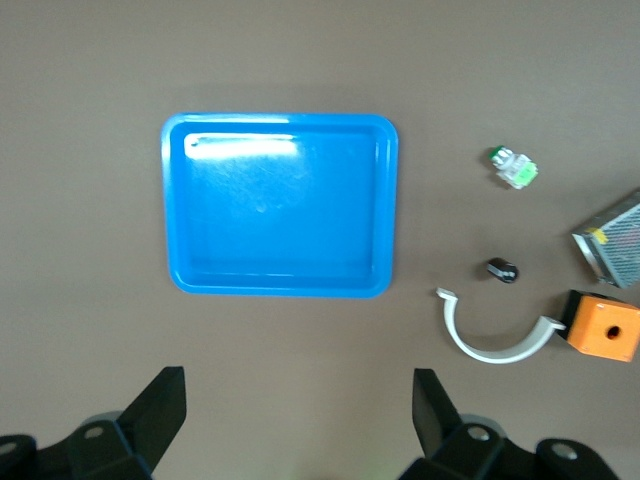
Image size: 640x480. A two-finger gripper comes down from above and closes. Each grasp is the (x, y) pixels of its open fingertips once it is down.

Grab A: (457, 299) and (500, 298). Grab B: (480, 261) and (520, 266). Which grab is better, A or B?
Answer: B

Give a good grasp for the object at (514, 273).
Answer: [[490, 281], [510, 255]]

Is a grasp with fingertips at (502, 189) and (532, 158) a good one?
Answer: Yes

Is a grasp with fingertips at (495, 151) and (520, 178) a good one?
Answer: No

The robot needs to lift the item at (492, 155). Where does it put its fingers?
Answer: [[493, 182], [521, 148]]

